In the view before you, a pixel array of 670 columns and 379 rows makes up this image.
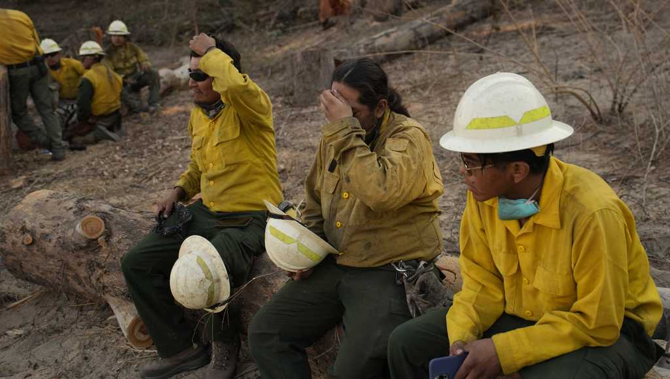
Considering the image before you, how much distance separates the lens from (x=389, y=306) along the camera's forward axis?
2.73 metres

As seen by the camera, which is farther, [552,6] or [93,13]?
[93,13]

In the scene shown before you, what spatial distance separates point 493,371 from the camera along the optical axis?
7.11 ft

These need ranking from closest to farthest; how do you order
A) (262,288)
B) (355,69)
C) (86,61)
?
(355,69) < (262,288) < (86,61)

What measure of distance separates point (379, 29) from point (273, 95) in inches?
105

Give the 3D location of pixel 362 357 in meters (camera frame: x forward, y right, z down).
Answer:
(2.61, 0.12, 0.70)

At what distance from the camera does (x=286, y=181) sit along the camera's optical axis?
19.7ft

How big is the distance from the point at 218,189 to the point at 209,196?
0.08m

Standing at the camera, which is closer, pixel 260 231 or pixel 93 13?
pixel 260 231

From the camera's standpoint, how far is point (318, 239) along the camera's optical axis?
2.85 meters

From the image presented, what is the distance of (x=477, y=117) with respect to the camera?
7.26ft

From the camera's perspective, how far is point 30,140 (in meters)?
8.36

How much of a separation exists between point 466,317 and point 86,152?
285 inches

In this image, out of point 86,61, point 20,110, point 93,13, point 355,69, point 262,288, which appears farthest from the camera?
point 93,13

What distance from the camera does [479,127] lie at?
2207mm

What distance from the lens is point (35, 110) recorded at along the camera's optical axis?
34.1 ft

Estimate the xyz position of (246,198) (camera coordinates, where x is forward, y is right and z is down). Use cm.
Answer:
(359, -51, 5)

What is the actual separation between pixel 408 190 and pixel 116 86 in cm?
750

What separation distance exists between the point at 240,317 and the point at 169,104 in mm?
7219

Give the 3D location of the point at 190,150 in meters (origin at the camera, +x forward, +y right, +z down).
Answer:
(7.50, -1.73, -0.46)

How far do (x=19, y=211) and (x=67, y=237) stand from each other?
58cm

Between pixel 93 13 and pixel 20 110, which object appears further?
pixel 93 13

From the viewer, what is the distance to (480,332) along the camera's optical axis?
7.84ft
